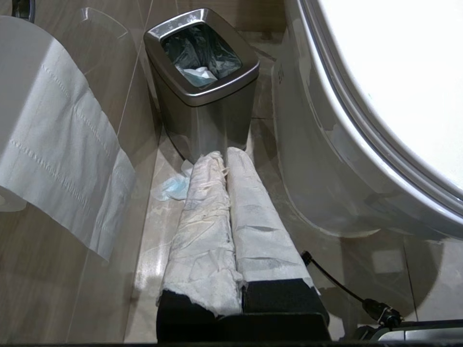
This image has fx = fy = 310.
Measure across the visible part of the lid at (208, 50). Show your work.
Physical size ≈ 18.4 cm
Edge pixels: (161, 77), (239, 34)
Size in the image = √((239 - 161)² + (77 - 34)²) = 89 px
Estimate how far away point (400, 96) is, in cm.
34.2
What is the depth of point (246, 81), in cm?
59.5
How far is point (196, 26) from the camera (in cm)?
69.8
